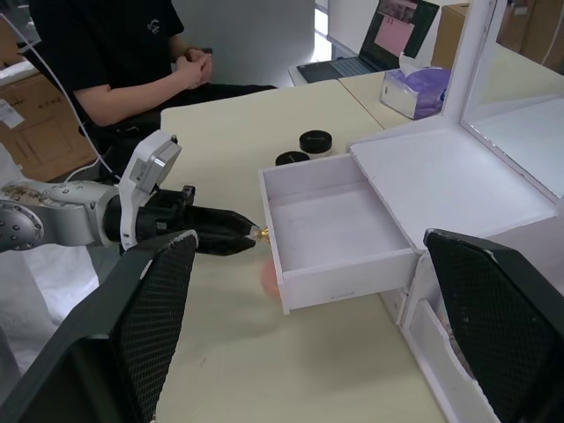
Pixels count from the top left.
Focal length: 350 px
How far away does the seated person at (133, 53) sit from the point where this was shot in cm?
The z-distance from the camera to the seated person at (133, 53) is 93.8 centimetres.
does the surface at (154, 150) sit further than 37 centimetres away from the lens
no
how far away is the surface at (279, 365) from the camera in this shot
I need it in cm.
The surface at (279, 365) has a depth from the camera of 31.8 centimetres.
how far away is the surface at (374, 362) from the camera in this shot
I need it in cm.
The camera depth at the surface at (374, 362) is 31.5 centimetres.
Q: distance between the seated person at (133, 53) and the surface at (551, 297) in cm?
As the crow flies, the seated person at (133, 53) to the surface at (551, 297) is 107.9 centimetres.
The surface at (510, 134) vs the surface at (551, 297), which is nearer the lens?
Of the surface at (510, 134) and the surface at (551, 297), the lower depth value goes to the surface at (551, 297).
What distance is the surface at (252, 241) from the camera at in cm?
The distance from the camera to the surface at (252, 241) is 32.9 centimetres.
